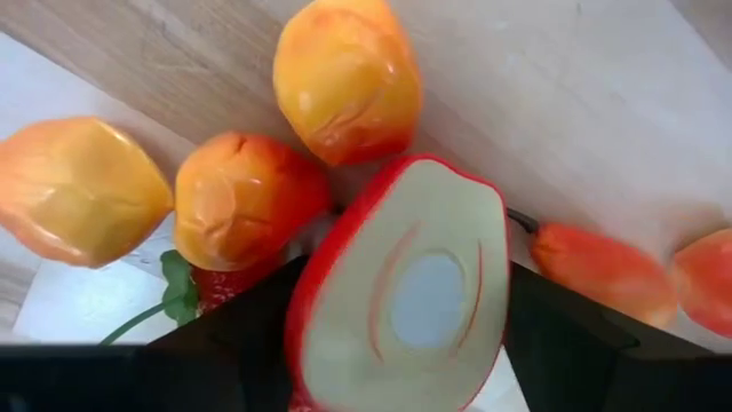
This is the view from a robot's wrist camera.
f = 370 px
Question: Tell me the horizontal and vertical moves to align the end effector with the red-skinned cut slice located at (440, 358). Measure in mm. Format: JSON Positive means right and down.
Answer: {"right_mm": 5, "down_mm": 2}

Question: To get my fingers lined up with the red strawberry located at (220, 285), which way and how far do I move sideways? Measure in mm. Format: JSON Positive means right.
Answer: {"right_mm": -46}

